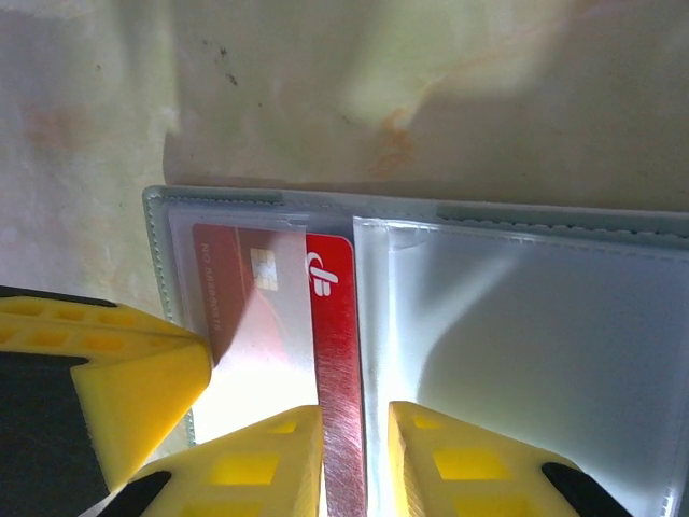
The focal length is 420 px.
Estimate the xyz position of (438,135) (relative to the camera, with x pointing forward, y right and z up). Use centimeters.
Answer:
(8.3, 1.8, 2.5)

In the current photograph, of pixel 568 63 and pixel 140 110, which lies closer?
pixel 568 63

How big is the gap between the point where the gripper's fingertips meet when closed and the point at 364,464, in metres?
0.026

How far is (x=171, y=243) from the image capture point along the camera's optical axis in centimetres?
13.4

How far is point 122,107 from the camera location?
0.141m

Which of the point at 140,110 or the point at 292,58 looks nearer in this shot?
the point at 292,58

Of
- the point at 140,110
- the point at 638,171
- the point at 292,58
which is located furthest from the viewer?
the point at 140,110

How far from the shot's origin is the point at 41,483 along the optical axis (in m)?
0.096

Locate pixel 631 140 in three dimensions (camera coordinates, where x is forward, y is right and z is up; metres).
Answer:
(0.066, 0.045, 0.019)

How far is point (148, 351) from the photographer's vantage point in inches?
4.41

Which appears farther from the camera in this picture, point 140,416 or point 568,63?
point 140,416

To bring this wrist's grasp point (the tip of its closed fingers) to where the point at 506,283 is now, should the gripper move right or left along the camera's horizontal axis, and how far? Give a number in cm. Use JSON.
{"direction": "right", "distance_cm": 2.9}

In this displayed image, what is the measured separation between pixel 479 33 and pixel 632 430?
0.252ft

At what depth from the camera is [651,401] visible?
0.072 meters

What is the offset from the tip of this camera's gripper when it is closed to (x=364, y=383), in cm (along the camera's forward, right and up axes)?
(1.0, 0.2, 0.6)

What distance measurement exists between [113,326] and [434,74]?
0.357 feet

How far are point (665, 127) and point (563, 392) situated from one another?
5.0 centimetres

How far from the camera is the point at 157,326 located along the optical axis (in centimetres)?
12.9

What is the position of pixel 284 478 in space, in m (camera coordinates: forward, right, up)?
(0.062, -0.009, -0.032)

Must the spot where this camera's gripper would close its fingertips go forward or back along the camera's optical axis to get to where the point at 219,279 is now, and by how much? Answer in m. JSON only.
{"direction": "forward", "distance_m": 0.029}

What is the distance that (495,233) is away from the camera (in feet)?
0.260

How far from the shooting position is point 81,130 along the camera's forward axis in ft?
0.525

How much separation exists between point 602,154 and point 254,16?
0.271ft

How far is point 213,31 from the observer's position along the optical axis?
4.28 inches

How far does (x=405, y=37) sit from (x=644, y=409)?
82 millimetres

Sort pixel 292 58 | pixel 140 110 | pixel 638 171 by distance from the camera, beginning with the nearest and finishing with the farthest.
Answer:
pixel 638 171
pixel 292 58
pixel 140 110

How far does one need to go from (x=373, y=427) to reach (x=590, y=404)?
51mm
